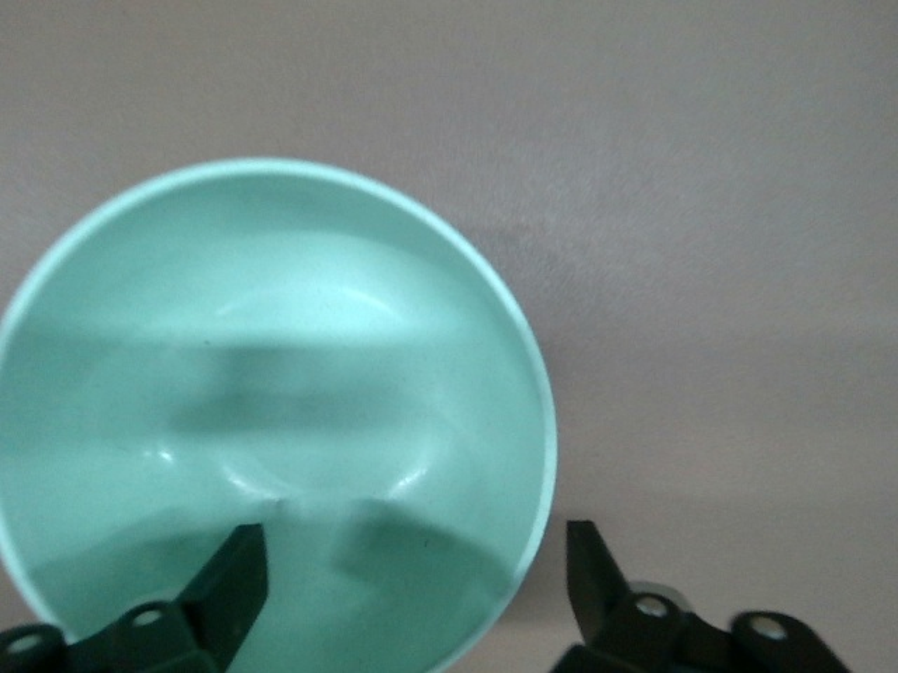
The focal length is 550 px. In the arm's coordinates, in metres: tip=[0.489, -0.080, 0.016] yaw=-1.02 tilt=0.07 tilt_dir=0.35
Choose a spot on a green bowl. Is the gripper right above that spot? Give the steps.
Green bowl: pixel (263, 340)
Spot straight below the gripper: (417, 532)
Offset right in the image: about -0.048 m
Offset up in the image: about 0.059 m
Image right, in the arm's axes = (cos(yaw), sin(yaw)) = (cos(-1.02), sin(-1.02)) = (0.523, -0.852)
Image up, in the arm's axes = (-sin(yaw), cos(yaw)) = (0.852, 0.523)
Move = offset right * image right + offset up * image up = -0.048 * (0.523, -0.852) + 0.059 * (0.852, 0.523) = (0.025, 0.072) m
New position = tip + move = (0.489, -0.080) + (0.025, 0.072) = (0.514, -0.008) m
Length of the move = sqrt(0.025^2 + 0.072^2) = 0.076 m
Lined up (within 0.02 m)? 0.076 >= 0.02, so no
